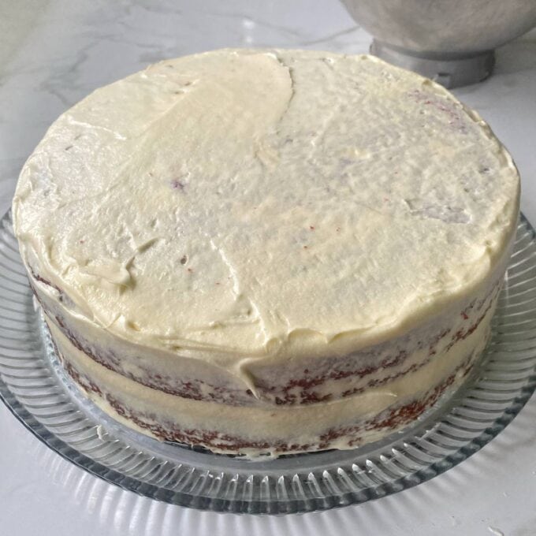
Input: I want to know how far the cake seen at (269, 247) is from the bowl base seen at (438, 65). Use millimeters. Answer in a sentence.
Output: It comes to 365 mm.
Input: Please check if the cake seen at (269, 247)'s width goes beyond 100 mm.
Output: Yes.
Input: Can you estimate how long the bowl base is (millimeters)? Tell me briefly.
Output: Somewhere around 89 mm.
